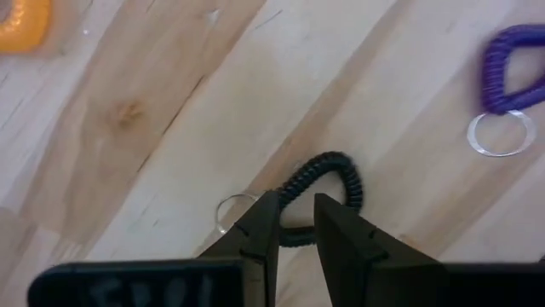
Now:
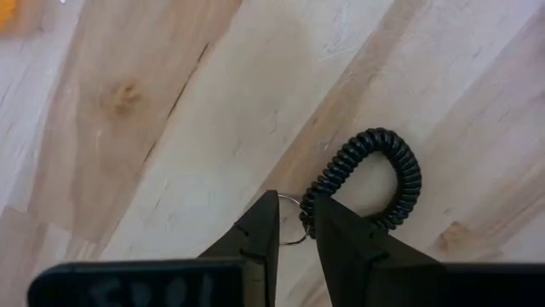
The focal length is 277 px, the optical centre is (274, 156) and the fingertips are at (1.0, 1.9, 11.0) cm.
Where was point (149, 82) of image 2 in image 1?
[151, 102]
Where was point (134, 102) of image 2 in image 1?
[135, 119]
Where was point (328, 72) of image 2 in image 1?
[301, 104]
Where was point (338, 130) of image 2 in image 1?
[307, 151]
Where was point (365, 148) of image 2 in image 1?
[321, 168]
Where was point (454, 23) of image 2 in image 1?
[400, 71]
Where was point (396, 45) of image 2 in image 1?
[355, 86]
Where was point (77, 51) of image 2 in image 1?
[90, 73]
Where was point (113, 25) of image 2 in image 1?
[126, 54]
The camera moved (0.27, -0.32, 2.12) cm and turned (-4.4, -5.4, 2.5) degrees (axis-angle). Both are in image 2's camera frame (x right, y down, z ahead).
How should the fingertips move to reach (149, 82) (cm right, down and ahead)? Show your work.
Match in image 1: (151, 102)
Lens distortion: small
Corrected for the turn = (151, 102) rotated by (4.4, 5.4, -2.5) degrees = (177, 87)
Shift in x = 177 - 149 = 28 px
Pixels from centre = 177 - 274 = -97 px
Depth = (focal length * move right - pixels from centre * move ahead) / shift = (277 * 0.27 - (-97) * 2.12) / 28 = (74.79 - (-205.64)) / 28 = 280.43 / 28 = 10.0 cm
Right of the camera = (x - centre x) * depth / focal length = (149 - 274) * 10.0 / 277 = -4.5 cm
Down from the camera = (y - centre y) * depth / focal length = (82 - 156) * 10.0 / 277 = -2.7 cm
Offset = (right, down, depth) - fingertips = (-4.5, -2.7, 10.0) - (1.0, 1.9, 11.0) = (-5.5, -4.6, -1.0) cm
Between the fingers? no
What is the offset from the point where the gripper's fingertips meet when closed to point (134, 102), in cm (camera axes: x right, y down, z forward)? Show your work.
Match in image 1: (135, 119)
Lens distortion: small
Corrected for the turn = (135, 119) rotated by (4.4, 5.4, -2.5) degrees = (163, 104)
Shift in x = 163 - 134 = 29 px
Pixels from centre = 163 - 274 = -111 px
Depth = (focal length * move right - pixels from centre * move ahead) / shift = (277 * 0.27 - (-111) * 2.12) / 29 = (74.79 - (-235.32)) / 29 = 310.11 / 29 = 10.7 cm
Right of the camera = (x - centre x) * depth / focal length = (134 - 274) * 10.7 / 277 = -5.4 cm
Down from the camera = (y - centre y) * depth / focal length = (102 - 156) * 10.7 / 277 = -2.1 cm
Offset = (right, down, depth) - fingertips = (-5.4, -2.1, 10.7) - (1.0, 1.9, 11.0) = (-6.4, -4.0, -0.3) cm
Between the fingers? no
